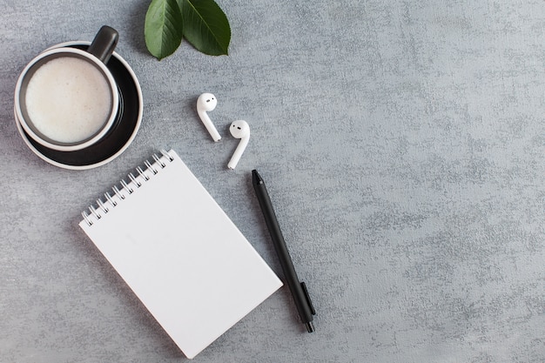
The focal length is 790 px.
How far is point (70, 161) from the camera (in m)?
0.642
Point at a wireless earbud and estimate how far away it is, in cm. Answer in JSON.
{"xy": [244, 137], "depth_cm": 66.0}
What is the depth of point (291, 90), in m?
0.669
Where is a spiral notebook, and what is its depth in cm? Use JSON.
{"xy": [178, 252], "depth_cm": 65.4}
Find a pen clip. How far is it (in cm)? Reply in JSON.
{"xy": [308, 299], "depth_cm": 67.0}
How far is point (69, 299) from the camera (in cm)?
66.5
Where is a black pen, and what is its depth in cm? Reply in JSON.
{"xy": [285, 255], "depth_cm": 66.3}
